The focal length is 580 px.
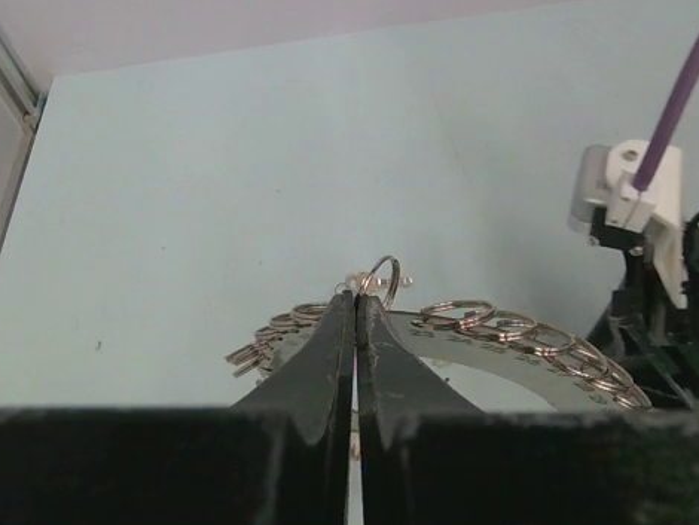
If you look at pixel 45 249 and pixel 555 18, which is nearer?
pixel 45 249

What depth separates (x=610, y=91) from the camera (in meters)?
0.580

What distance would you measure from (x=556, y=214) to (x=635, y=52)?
0.257 meters

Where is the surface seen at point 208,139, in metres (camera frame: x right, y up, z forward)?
(-0.144, 0.127, 0.593)

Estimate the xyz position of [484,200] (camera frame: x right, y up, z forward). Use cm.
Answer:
(12.0, 5.6, 51.2)

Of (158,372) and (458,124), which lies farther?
(458,124)

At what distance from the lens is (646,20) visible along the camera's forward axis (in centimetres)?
64.4

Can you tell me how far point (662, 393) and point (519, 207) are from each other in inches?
8.51

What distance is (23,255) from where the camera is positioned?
20.66 inches

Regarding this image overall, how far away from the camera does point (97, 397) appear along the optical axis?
437mm

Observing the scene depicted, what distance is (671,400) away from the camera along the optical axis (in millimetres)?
329

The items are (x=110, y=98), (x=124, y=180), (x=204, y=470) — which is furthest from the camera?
(x=110, y=98)

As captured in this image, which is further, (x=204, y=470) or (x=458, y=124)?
(x=458, y=124)

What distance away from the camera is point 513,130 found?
0.561 m

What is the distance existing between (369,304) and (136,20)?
0.621 m

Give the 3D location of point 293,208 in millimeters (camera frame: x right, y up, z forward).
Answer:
(-50, 49, 527)

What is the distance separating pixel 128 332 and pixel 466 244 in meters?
0.283

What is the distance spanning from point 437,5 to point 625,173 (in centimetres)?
48.5

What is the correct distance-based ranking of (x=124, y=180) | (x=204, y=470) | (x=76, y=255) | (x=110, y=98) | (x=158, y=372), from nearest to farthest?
(x=204, y=470) → (x=158, y=372) → (x=76, y=255) → (x=124, y=180) → (x=110, y=98)

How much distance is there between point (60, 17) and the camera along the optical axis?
62.1 centimetres

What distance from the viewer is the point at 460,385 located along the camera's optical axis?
41.5 centimetres

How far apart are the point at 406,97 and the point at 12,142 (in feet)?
1.464

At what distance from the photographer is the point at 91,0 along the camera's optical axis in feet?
2.006
